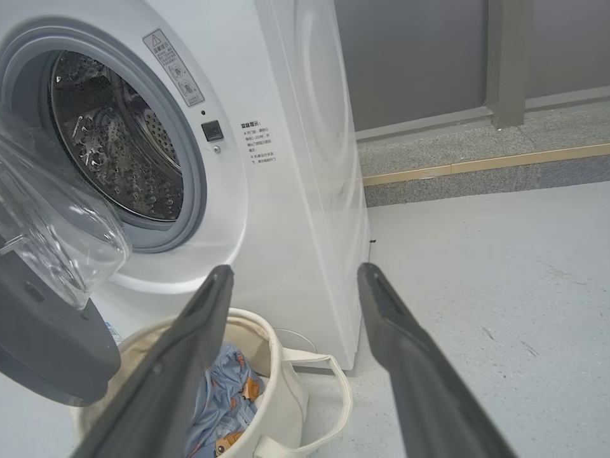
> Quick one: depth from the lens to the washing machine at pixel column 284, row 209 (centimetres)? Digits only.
39.3
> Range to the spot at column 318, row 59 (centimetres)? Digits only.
46.8
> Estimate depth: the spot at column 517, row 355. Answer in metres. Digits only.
0.560
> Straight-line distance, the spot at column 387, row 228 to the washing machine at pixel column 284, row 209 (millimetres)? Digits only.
632
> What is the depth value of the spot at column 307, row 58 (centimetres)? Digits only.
41.2
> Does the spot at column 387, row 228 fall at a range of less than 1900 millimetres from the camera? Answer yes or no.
Yes.
